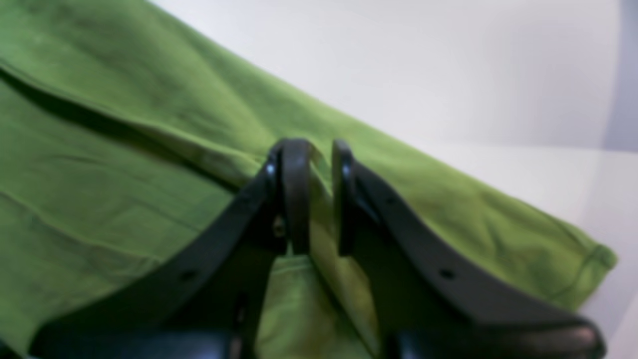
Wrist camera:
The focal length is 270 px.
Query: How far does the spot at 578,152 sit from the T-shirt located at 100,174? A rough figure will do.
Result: 0.33 m.
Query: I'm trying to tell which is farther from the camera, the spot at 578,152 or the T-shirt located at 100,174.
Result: The spot at 578,152.
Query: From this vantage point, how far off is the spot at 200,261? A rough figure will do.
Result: 0.06 m.
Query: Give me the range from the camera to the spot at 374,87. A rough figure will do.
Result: 0.18 m.
